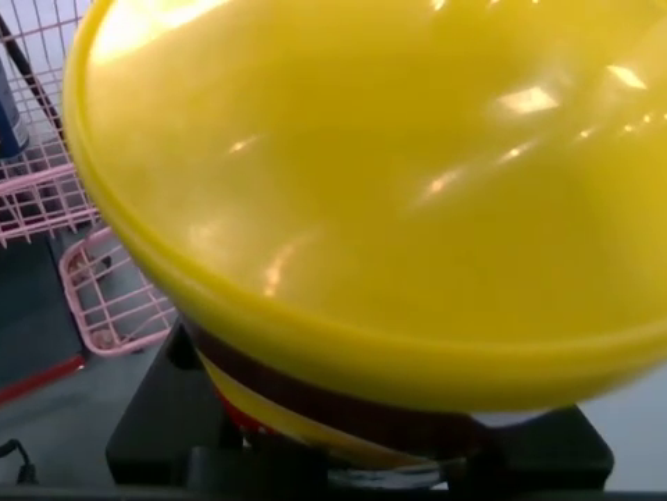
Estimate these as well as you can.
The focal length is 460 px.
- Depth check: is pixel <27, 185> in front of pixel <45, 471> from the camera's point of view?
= Yes.
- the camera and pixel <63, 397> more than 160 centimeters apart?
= No.
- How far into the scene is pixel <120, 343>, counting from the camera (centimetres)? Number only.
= 97.6
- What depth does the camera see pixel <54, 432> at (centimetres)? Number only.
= 98.2
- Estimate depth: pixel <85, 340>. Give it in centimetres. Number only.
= 94.9
